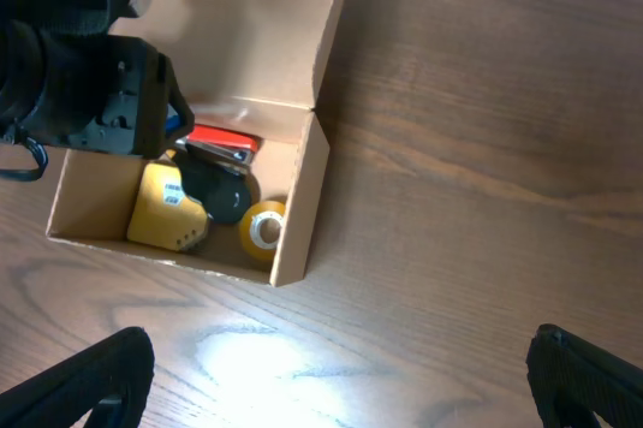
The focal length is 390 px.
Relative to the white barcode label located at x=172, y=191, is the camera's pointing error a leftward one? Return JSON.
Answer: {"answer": "no"}
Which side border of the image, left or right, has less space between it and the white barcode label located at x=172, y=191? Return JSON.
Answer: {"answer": "left"}
